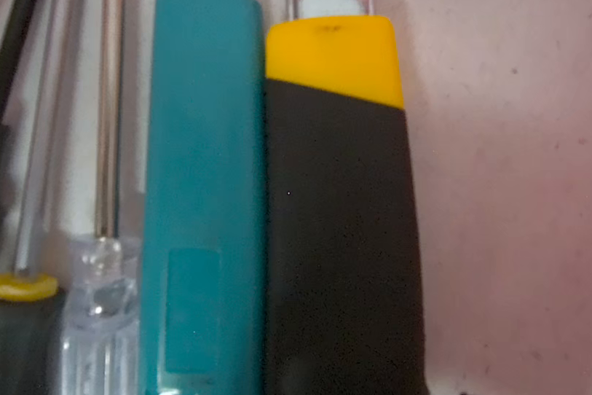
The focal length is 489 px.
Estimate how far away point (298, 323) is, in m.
0.106
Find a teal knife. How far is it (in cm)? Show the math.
Location: (202, 205)
Endpoints: (141, 278), (265, 274)
Apparent size = √((265 - 141)² + (278 - 274)²) = 124 px
Real size ≈ 2.7 cm
Distance = focal length × real size / apparent size = 489 × 2.7 / 124 = 10.6 cm
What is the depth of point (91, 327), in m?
0.109
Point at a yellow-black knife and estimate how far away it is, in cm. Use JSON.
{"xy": [343, 242], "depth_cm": 10.6}
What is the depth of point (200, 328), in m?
0.108
